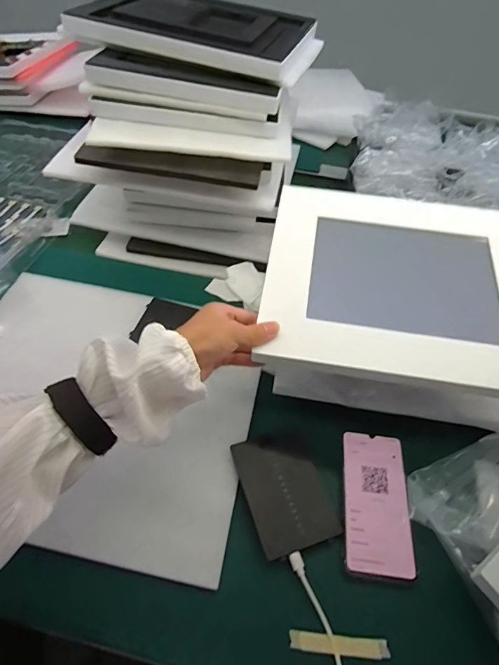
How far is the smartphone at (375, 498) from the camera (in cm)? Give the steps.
Edge pixels: (377, 436), (380, 579)
Real size across the view ≈ 15.0 cm
Size in pixels = √((380 - 377)² + (579 - 436)²) = 143 px
Focal length ≈ 400 px
Depth = focal length · real size / size in pixels = 400 · 15.0 / 143 = 42.0 cm
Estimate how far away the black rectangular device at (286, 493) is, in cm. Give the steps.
Edge pixels: (247, 441), (287, 556)
Real size across the view ≈ 12.9 cm
Size in pixels = √((287 - 247)² + (556 - 441)²) = 122 px
Depth = focal length · real size / size in pixels = 400 · 12.9 / 122 = 42.3 cm
